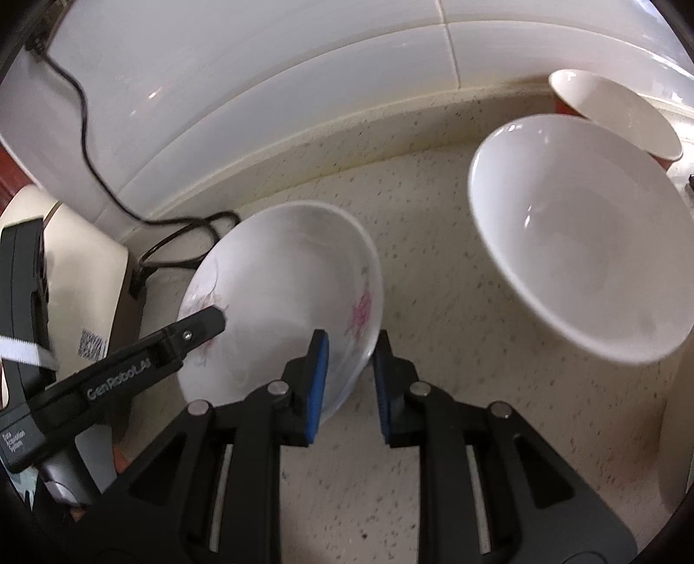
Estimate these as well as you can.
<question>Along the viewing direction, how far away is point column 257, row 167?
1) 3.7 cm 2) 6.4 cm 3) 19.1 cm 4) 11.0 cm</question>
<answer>3</answer>
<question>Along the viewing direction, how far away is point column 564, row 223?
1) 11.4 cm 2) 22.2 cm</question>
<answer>1</answer>
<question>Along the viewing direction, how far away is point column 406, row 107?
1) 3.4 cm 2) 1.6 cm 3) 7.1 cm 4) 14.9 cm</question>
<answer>4</answer>
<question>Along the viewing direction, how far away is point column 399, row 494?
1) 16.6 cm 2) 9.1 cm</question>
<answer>2</answer>
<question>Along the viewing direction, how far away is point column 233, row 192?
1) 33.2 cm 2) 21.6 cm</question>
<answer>2</answer>
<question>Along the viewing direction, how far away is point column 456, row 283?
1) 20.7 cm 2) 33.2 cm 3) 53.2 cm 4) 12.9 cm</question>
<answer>4</answer>
